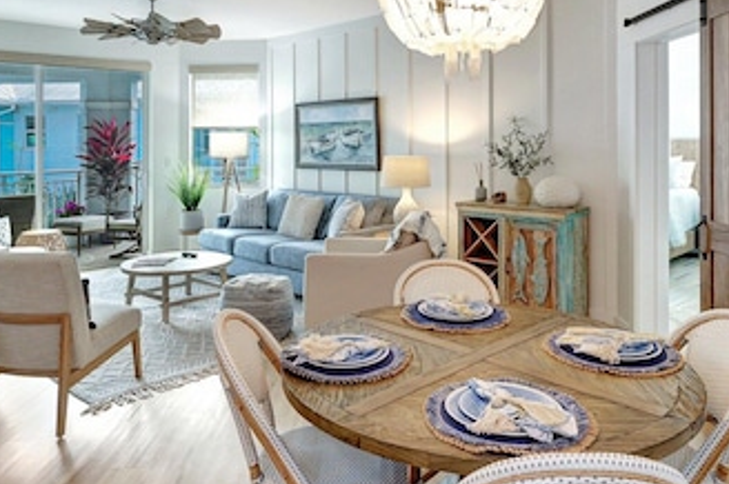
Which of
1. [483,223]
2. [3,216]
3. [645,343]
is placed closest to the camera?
[645,343]

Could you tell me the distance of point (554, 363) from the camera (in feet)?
6.11

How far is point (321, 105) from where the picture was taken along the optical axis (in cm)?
650

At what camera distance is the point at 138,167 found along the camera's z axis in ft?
23.3

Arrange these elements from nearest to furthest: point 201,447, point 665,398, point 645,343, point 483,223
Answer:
point 665,398, point 645,343, point 201,447, point 483,223

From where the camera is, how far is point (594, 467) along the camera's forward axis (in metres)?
1.11

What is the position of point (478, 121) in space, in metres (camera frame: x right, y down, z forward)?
(0.98, -1.06, 5.21)

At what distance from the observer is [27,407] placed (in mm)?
3436

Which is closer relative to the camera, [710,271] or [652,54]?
[710,271]

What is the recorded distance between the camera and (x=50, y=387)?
12.1ft

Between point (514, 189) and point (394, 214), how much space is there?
125 cm

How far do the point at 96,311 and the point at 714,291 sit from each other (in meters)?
3.21

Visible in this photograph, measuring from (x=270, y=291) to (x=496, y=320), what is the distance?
8.00 ft

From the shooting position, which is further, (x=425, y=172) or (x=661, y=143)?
(x=425, y=172)

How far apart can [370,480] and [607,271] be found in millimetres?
3158

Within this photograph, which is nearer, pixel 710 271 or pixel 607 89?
pixel 710 271

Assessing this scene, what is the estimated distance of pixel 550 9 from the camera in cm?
452

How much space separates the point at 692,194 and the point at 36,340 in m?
6.06

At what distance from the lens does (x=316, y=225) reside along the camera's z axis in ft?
19.8

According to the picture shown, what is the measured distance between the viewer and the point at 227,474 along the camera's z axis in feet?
9.20

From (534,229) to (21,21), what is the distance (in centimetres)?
533

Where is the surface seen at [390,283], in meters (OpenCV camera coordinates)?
(0.15, 0.21, 3.67)

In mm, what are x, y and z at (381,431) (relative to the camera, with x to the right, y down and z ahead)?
(36, 409, 1451)
